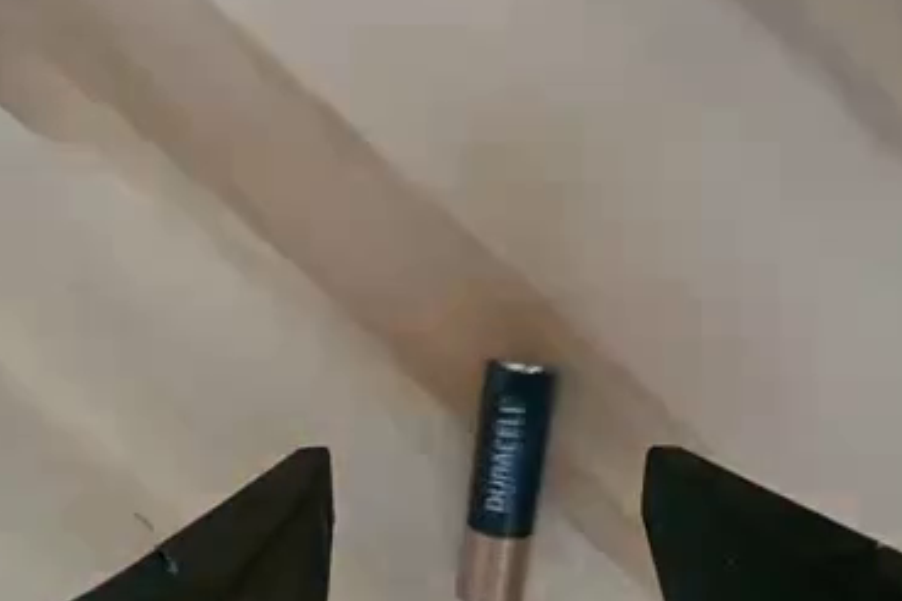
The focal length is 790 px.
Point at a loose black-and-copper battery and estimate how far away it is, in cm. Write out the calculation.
Position in the image: (502, 487)
Endpoints: (469, 481), (540, 491)
Size in pixels = sqrt((540 - 469)^2 + (491 - 481)^2) = 72 px
Physical size: about 1.4 cm
Distance = focal length * physical size / size in pixels = 790 * 1.4 / 72 = 15.4 cm
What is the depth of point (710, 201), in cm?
14.9
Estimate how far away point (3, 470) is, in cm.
17.2
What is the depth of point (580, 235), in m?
0.152
